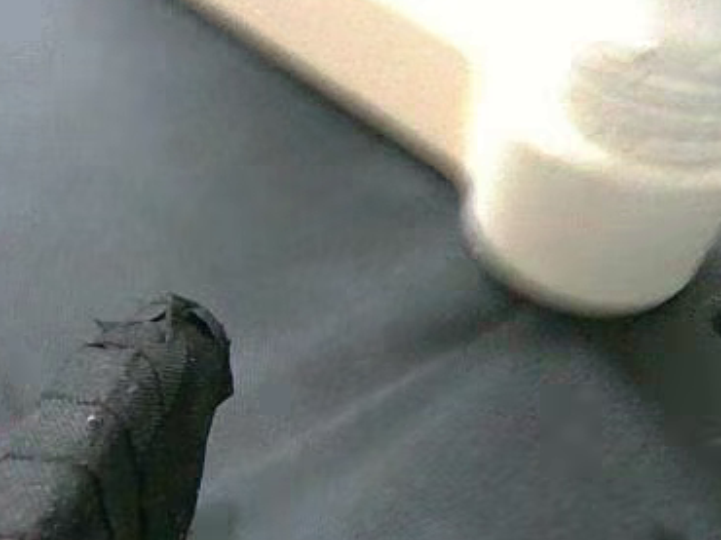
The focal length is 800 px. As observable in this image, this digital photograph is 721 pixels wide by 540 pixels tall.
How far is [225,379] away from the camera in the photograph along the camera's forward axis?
9.8 cm

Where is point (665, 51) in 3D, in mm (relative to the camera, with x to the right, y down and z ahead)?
(51, -37, 127)

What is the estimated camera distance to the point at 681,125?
0.13 m

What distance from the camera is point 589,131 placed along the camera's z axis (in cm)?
14.1

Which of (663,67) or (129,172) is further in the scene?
(129,172)

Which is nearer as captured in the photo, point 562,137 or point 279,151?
point 562,137

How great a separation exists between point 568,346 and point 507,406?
0.02 m

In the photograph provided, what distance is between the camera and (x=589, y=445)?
141mm

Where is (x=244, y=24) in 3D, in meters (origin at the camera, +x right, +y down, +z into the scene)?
(-0.034, -0.073, 0.233)

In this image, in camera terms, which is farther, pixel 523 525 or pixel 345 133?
pixel 345 133

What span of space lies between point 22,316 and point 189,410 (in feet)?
0.26

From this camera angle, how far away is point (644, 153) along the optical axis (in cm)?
13.7

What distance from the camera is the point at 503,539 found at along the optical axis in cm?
12.8

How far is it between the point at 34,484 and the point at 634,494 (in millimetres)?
104

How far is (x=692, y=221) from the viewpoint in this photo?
14.5 cm

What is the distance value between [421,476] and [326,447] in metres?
0.02

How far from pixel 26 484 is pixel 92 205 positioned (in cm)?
11.8

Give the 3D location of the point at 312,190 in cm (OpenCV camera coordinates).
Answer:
(-1.1, -1.8, 18.3)

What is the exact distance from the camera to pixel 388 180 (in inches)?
7.37

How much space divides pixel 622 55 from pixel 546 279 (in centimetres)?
5.0

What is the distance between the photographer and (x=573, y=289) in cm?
15.9
